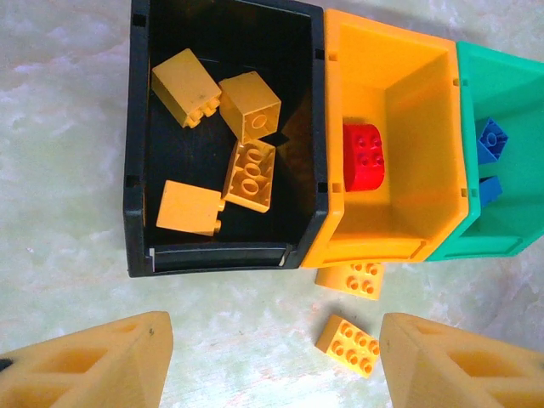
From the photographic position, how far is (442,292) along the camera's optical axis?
34.1cm

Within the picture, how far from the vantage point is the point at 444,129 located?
26.5 centimetres

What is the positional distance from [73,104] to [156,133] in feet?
0.20

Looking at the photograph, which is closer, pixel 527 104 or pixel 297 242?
pixel 297 242

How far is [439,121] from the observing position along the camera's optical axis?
0.883 feet

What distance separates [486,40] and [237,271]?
0.40 m

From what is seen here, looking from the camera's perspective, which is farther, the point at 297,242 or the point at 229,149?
the point at 229,149

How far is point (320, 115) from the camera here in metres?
0.22

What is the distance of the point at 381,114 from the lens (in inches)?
12.89

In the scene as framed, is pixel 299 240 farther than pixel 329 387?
No

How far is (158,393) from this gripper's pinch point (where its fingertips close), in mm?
37

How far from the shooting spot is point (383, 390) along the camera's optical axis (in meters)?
0.31

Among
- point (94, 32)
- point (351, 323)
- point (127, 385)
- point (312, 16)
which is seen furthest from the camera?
point (351, 323)

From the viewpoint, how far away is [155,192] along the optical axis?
247 millimetres

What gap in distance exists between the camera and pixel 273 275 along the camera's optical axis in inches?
11.02

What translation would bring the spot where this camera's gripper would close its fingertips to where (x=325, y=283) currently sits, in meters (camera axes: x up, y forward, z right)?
(-0.038, 0.188, 0.045)

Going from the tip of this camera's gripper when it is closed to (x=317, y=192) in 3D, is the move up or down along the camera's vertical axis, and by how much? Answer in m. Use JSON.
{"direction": "up", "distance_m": 0.037}

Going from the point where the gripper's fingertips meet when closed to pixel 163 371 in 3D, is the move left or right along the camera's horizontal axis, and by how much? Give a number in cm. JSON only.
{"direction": "left", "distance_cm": 3.0}

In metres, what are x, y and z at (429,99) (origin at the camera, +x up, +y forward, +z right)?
(0.087, 0.279, 0.133)

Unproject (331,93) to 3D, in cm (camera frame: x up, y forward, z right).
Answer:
(7.2, 22.0, 4.0)

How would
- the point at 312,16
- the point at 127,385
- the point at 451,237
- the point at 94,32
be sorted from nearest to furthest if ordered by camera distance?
the point at 127,385 → the point at 312,16 → the point at 94,32 → the point at 451,237

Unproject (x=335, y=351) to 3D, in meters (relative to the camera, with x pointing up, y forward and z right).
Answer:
(-0.119, 0.269, 0.051)

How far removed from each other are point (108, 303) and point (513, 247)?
1.202ft

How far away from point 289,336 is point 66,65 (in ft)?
0.89

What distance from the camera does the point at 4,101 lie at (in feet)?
0.73

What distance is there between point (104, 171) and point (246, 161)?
0.343 feet

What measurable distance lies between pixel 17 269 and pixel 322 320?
0.23 metres
